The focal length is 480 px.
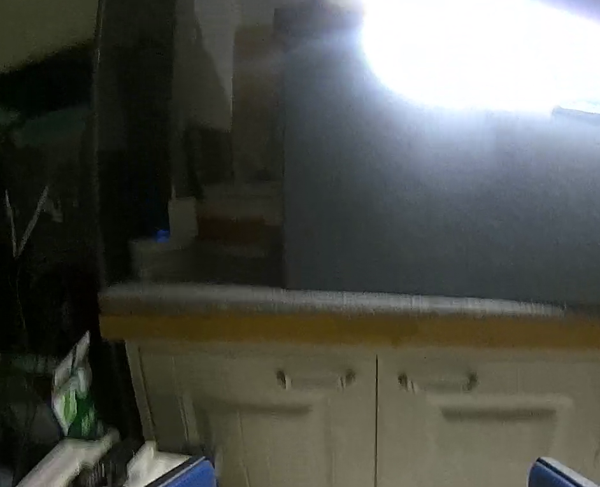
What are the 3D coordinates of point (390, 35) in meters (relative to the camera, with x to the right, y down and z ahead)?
(0.096, -0.252, 0.520)

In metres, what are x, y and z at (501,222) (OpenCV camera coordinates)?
(0.231, -0.031, 0.518)

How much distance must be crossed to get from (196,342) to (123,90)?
442 millimetres

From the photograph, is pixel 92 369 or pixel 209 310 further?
pixel 92 369

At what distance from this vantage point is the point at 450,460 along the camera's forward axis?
60.3 centimetres

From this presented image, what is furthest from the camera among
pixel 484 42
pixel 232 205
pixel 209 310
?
pixel 232 205

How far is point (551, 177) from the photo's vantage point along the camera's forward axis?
0.50 m

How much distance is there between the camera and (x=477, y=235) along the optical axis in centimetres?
52.7

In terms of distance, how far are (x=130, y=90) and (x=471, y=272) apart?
0.62 meters

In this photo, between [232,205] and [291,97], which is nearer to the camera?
[291,97]

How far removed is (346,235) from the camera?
22.28 inches

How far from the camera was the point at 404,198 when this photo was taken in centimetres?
54.3

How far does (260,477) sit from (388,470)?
0.667 ft

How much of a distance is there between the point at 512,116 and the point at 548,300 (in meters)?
0.23

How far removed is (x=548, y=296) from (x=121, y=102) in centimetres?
70.8

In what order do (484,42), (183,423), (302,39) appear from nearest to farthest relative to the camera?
1. (484,42)
2. (302,39)
3. (183,423)

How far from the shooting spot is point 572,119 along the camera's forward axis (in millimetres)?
480

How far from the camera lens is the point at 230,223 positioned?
0.80 m

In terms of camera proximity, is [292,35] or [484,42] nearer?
[484,42]

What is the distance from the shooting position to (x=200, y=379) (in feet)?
2.20

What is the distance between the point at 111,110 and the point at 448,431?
0.72 meters

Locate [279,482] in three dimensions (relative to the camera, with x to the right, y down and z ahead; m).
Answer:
(-0.040, 0.367, 0.669)

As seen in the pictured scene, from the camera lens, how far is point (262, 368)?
2.117 ft
